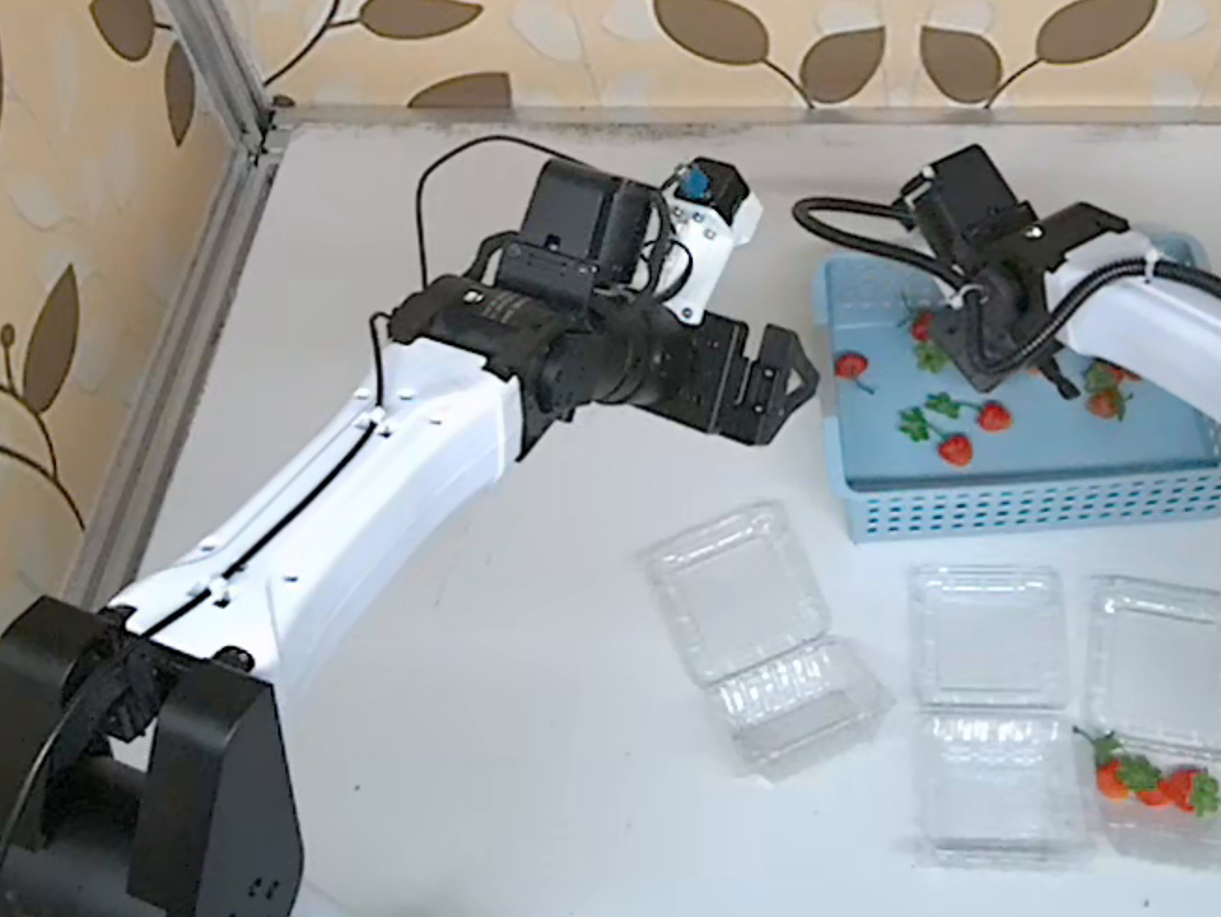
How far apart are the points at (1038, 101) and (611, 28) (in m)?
0.393
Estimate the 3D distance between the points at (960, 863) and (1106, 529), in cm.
25.7
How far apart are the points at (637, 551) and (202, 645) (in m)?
0.511
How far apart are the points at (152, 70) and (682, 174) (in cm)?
62.2
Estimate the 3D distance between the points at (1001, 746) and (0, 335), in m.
0.719
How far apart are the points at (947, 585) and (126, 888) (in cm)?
59.5
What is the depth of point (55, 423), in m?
0.981
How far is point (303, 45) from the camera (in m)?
1.230
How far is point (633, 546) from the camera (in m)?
0.953
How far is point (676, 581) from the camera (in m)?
0.949
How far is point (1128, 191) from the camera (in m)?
1.238
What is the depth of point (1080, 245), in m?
0.785
